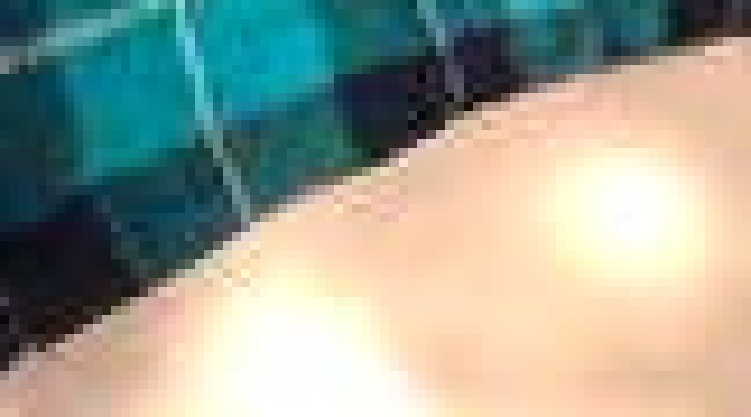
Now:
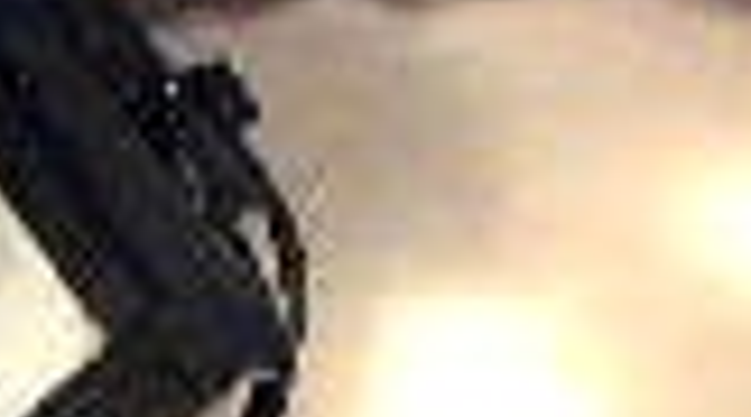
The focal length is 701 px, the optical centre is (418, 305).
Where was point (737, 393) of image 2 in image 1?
[513, 232]
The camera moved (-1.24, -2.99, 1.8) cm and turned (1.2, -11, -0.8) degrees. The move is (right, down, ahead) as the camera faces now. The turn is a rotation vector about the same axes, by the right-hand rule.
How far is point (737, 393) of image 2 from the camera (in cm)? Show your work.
Match in image 1: (513, 232)
Lens distortion: too large to triangulate
Depth ≈ 13.1 cm
